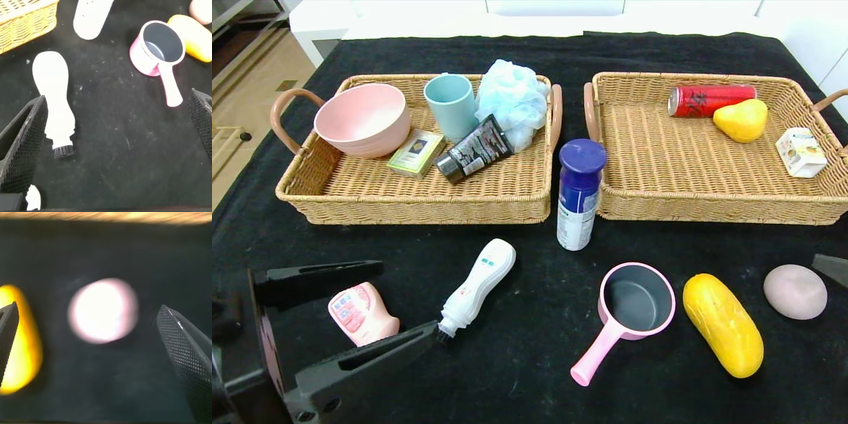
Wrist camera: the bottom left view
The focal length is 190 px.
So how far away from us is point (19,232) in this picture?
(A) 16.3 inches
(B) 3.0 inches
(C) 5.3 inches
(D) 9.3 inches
D

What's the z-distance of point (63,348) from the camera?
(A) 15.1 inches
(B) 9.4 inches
B

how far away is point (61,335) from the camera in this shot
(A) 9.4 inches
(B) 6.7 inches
A

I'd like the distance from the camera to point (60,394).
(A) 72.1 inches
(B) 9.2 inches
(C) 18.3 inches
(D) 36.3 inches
B

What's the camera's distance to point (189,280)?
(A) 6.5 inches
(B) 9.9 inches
B

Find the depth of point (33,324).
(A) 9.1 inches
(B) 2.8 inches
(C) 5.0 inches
A

